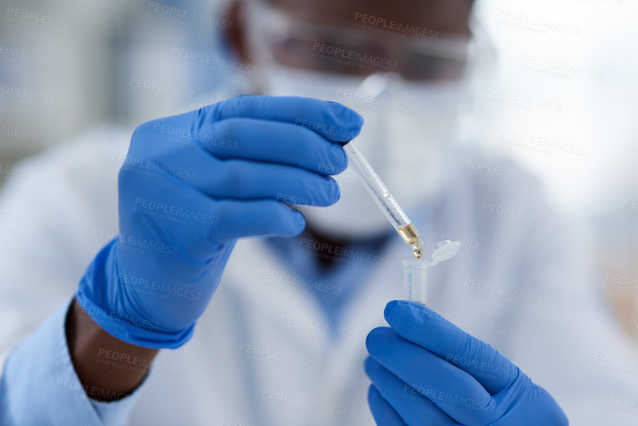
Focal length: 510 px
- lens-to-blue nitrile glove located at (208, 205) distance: 239 mm
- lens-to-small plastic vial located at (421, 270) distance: 253 mm
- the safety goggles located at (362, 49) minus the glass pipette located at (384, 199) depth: 156 mm
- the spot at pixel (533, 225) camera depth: 426 mm
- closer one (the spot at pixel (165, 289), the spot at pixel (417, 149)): The spot at pixel (165, 289)
